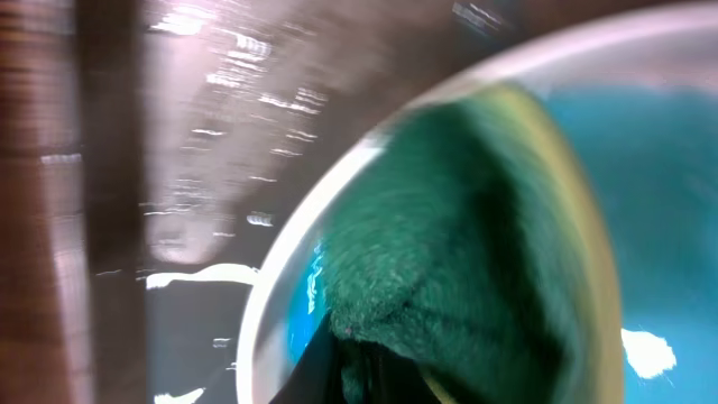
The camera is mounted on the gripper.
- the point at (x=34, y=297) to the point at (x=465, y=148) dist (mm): 140
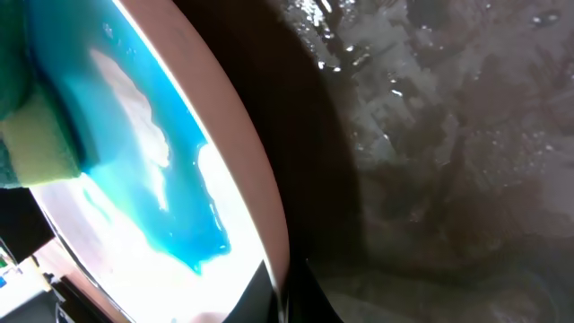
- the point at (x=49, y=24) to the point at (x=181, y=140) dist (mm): 73
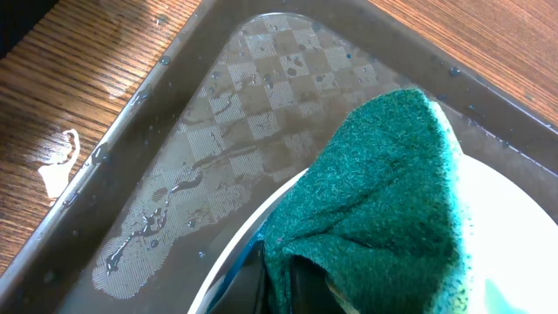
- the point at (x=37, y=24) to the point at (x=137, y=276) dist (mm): 99
